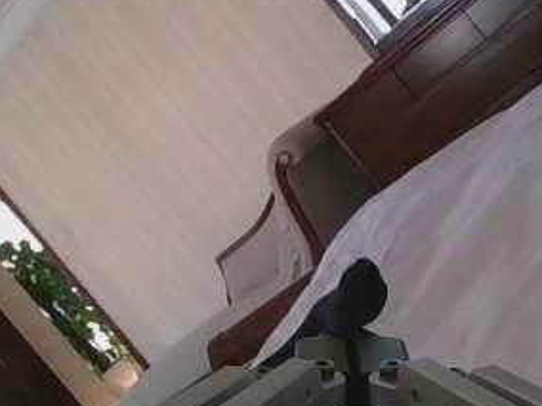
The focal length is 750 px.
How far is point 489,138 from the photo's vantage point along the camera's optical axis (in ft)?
3.785

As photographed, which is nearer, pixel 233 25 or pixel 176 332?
pixel 233 25

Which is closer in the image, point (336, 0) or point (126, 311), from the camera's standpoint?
point (336, 0)

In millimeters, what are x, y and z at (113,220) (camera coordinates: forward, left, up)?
(4306, 889, -95)

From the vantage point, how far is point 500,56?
8.912 feet

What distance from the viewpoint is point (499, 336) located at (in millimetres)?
500

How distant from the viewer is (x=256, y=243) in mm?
3847

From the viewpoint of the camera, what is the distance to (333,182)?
3236mm

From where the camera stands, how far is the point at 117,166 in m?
4.164

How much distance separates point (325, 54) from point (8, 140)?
2029 mm

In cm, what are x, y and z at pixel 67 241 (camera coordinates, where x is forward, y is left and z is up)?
(448.9, 119.5, -22.3)

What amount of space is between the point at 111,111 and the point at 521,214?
356.5cm

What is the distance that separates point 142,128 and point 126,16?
59.3 cm

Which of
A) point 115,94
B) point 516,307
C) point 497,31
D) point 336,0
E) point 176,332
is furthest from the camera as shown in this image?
point 176,332

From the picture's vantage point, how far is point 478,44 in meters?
2.737

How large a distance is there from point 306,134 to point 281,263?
0.672 meters

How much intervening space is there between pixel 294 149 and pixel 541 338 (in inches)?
98.32

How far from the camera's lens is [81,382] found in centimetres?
516.8

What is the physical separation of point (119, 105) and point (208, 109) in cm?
53.7

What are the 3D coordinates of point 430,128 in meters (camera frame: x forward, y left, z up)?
(2.917, -0.630, 0.295)

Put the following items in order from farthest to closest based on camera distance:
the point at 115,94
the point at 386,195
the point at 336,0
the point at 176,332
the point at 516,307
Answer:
the point at 176,332 > the point at 115,94 > the point at 336,0 > the point at 386,195 > the point at 516,307

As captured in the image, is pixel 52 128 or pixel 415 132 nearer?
pixel 415 132

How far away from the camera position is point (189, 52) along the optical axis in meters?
3.740
